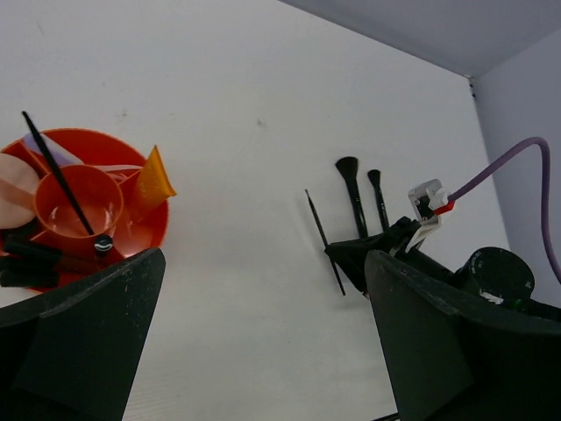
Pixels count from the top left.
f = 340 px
Q1. If you push the orange-white tube near (151,180) sideways from its right side, as seen from the camera, does it move toward the gripper or away from the gripper?
A. away from the gripper
B. toward the gripper
A1. A

Q2. Shifting the thin black brush near (57,175) which way, left or right in the camera view, would widen the horizontal gap between it and the orange-white tube near (151,180)?
A. right
B. left
A2. B

Q3. Cutting the print down the middle and keeping only the right piece, would you still have most of the orange tub near (145,237)?
A. no
B. yes
A3. A

